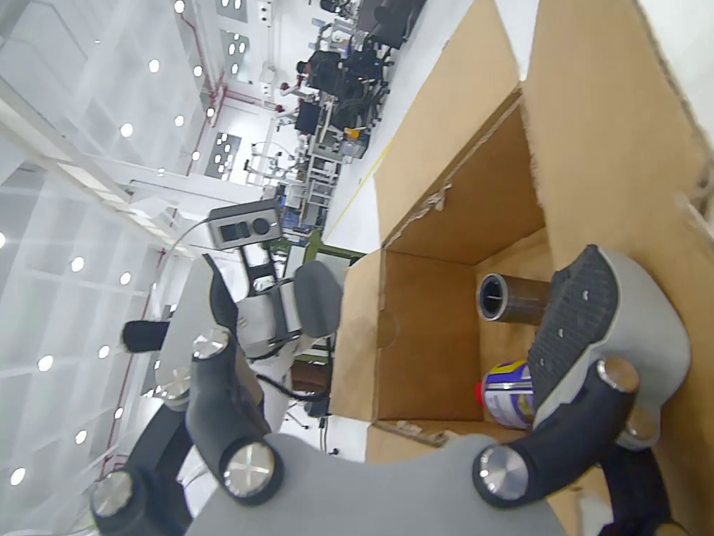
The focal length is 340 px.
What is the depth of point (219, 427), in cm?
6.4
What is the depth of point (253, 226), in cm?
31.8
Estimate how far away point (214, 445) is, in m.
0.062
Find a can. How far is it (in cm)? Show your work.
Position in the image: (506, 392)
Endpoints: (501, 363), (510, 428)
Span in pixels = sqrt((510 - 501)^2 + (428 - 363)^2) = 66 px
Physical span ≈ 5.9 cm
Distance from the camera = focal length * physical span / span in pixels = 340 * 5.9 / 66 = 30.4 cm
